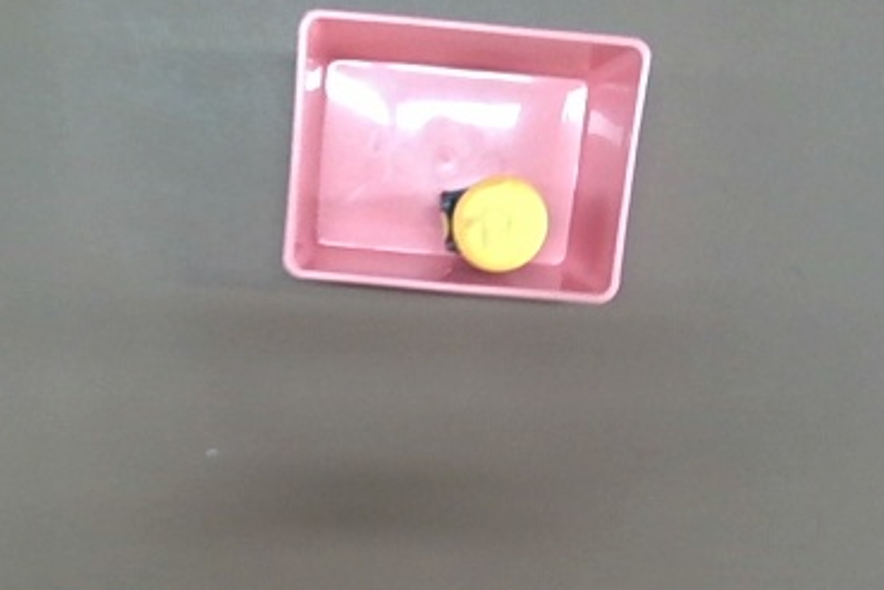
The yellow button near 498,228 is at a depth of 0.381 metres.
The yellow button near 498,228 is roughly 0.040 metres across.
The distance of the pink bin near 414,108 from the yellow button near 498,228 is about 0.101 metres.
